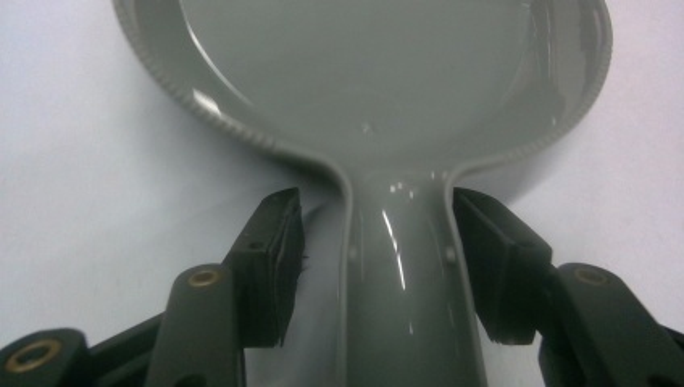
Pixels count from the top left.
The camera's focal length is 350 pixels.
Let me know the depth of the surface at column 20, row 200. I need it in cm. around 11.8 cm
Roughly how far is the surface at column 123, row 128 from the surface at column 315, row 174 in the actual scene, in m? around 0.078 m
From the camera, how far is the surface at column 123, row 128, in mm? around 130 mm
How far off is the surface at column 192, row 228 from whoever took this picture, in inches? around 4.7 in
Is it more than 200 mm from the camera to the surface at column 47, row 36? no
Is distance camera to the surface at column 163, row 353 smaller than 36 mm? no
